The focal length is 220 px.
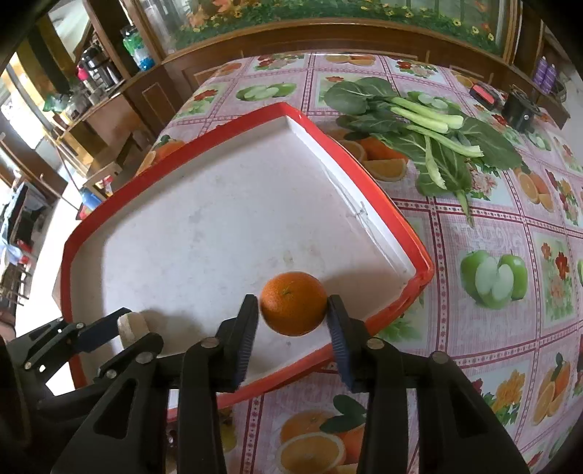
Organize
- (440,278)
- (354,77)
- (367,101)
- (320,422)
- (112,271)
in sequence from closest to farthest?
1. (320,422)
2. (440,278)
3. (112,271)
4. (367,101)
5. (354,77)

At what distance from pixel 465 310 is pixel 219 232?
19.5cm

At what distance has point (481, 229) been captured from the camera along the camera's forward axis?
0.450 ft

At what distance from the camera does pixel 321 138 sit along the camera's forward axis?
6.48 inches

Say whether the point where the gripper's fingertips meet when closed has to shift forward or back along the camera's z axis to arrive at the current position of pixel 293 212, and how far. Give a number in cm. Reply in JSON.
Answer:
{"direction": "forward", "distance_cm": 3.7}

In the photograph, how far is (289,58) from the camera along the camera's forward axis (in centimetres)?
29.3

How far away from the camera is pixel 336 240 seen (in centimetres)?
15.4

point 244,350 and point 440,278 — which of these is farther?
point 440,278

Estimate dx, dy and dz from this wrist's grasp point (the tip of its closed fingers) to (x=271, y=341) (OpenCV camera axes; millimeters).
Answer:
(-13, 25, 1)

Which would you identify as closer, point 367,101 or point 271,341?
point 271,341

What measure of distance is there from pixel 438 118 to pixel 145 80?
1.243m

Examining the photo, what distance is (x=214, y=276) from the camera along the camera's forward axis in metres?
0.152

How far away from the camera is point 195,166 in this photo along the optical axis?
0.647ft

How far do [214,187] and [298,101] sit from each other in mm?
156

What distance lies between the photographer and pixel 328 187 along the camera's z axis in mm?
173

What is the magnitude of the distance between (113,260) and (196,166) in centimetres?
12.6

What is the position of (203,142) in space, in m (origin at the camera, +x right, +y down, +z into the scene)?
(-0.081, -0.096, 0.186)

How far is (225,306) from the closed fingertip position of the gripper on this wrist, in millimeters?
47

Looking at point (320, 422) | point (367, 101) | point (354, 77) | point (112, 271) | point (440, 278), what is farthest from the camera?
point (354, 77)

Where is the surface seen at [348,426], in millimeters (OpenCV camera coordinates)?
(38, 117, 104)

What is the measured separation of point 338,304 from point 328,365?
0.164 ft

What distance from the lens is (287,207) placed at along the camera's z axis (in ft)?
0.554

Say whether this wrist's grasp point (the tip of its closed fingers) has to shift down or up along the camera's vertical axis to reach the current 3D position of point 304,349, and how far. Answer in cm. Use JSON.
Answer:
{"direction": "down", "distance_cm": 2.8}

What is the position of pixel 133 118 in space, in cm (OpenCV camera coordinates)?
(-85.0, -67.9, 85.4)

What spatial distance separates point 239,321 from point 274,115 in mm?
190

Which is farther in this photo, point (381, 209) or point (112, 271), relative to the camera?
point (112, 271)

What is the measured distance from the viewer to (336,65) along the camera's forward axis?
26.4 cm
